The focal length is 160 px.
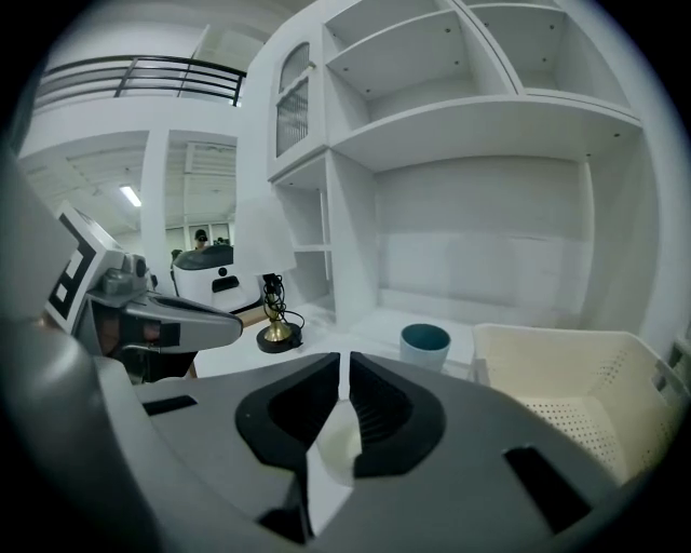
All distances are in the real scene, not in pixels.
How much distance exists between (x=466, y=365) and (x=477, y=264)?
0.290 meters

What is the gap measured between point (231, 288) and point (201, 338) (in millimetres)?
979

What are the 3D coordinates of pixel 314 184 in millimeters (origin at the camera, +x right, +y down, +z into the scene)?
(-117, -339, 567)

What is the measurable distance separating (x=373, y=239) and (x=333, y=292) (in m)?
0.340

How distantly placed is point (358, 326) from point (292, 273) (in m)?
0.325

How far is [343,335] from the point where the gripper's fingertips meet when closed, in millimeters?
370

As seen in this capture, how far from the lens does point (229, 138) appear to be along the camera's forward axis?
1.353 m

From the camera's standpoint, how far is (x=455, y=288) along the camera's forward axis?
1.500 feet

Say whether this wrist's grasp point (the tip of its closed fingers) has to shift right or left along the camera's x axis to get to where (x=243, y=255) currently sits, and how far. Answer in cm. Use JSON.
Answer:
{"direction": "left", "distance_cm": 21.8}

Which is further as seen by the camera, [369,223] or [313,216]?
[313,216]

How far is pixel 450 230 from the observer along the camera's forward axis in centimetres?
43.6

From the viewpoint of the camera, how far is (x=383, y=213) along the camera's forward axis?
562mm

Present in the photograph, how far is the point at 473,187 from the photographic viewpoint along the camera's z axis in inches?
14.39

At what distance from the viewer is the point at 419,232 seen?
0.499m

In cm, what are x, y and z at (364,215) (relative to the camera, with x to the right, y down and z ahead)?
(5.8, -18.1, 48.8)

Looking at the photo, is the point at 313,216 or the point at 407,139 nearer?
the point at 407,139

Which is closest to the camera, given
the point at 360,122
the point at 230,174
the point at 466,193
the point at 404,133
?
the point at 404,133

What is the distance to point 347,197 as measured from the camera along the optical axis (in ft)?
1.370

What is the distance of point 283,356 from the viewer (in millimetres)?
369

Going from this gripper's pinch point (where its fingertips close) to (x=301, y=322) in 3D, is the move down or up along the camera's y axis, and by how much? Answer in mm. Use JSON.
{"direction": "down", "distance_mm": 111}

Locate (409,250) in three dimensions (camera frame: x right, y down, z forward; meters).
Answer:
(0.218, -0.081, 0.532)

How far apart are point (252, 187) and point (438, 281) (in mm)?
1513

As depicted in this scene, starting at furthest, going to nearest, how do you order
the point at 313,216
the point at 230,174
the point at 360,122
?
the point at 230,174 → the point at 313,216 → the point at 360,122

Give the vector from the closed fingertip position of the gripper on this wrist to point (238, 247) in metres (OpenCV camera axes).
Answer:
(-0.235, -0.111, 0.220)

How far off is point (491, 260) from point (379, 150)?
1.438 ft

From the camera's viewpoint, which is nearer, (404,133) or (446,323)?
(404,133)

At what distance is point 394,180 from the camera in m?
0.506
